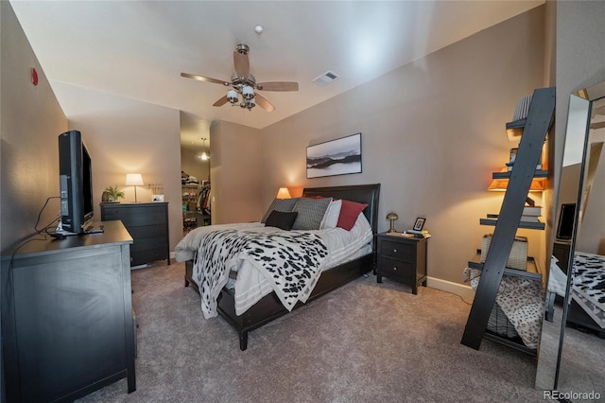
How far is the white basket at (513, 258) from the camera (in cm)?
164.5
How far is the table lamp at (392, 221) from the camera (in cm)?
298.6
